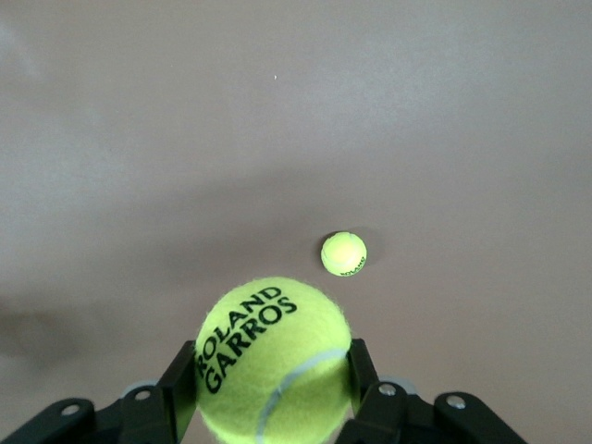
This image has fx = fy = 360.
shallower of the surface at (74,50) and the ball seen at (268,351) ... The ball seen at (268,351).
